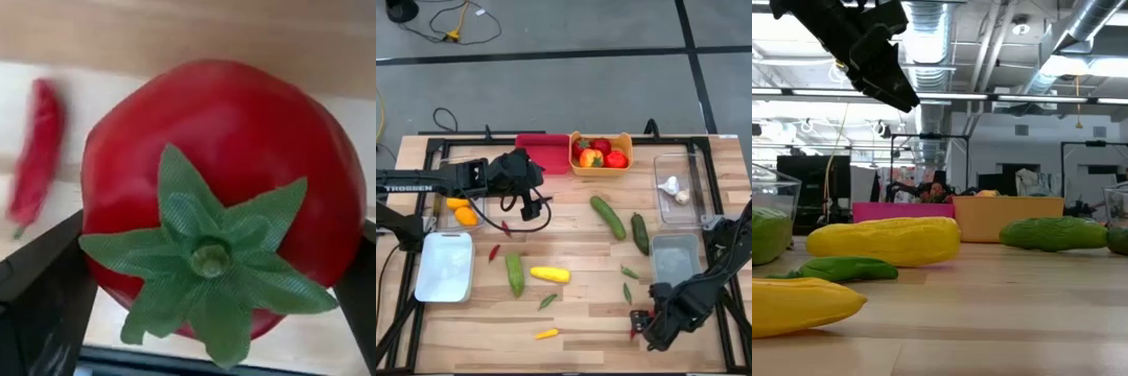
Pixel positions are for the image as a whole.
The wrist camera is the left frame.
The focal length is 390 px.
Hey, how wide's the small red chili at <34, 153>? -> 0.012 m
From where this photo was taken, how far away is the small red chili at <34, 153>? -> 0.135 m
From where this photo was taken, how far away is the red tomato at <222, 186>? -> 0.073 m
